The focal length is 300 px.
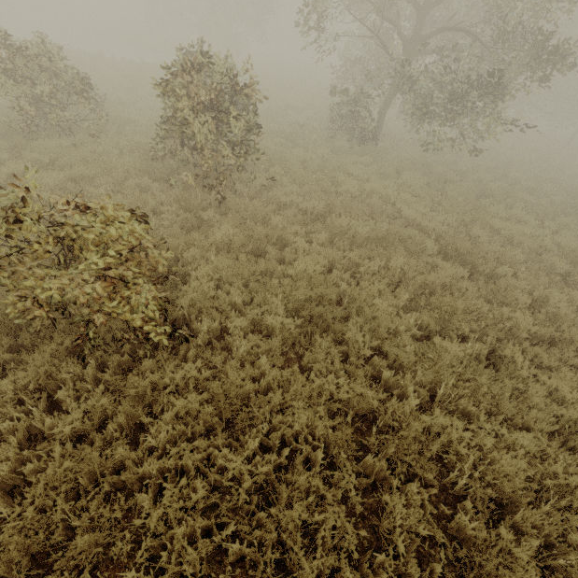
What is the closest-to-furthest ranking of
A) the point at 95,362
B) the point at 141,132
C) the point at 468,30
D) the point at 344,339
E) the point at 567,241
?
the point at 95,362 < the point at 344,339 < the point at 567,241 < the point at 141,132 < the point at 468,30

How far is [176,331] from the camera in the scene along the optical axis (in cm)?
379

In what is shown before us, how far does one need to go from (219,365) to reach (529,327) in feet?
17.7

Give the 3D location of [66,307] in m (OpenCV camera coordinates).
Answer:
(-2.65, 0.22, 3.59)

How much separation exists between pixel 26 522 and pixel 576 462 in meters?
6.04

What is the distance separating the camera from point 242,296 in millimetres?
5269

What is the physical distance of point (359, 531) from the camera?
2980 mm

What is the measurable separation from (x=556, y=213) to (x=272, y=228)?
35.0 feet

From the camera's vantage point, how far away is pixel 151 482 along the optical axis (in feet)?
9.65

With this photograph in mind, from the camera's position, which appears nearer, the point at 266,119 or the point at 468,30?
the point at 468,30

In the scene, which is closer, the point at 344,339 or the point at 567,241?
the point at 344,339

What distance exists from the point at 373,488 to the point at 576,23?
1373 inches

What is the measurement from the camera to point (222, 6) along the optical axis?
3053 centimetres

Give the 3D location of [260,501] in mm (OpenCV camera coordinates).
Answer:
(-306, 2256, 3175)

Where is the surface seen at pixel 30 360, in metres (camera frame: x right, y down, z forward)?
(-2.78, 0.77, 3.23)

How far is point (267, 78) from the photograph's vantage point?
25.4m

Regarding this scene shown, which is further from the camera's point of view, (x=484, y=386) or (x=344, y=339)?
(x=344, y=339)

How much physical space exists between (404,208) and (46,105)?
1142 centimetres

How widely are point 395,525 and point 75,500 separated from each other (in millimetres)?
3183

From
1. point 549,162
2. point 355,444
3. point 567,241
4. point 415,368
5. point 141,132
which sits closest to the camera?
point 355,444

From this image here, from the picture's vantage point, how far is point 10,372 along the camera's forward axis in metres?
3.84

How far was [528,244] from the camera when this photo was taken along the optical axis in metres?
8.19
